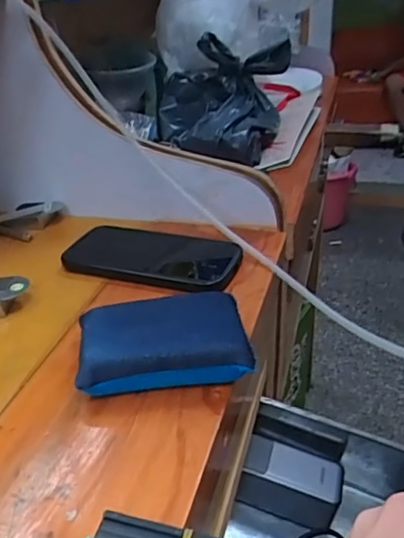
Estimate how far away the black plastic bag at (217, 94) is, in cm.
73.1
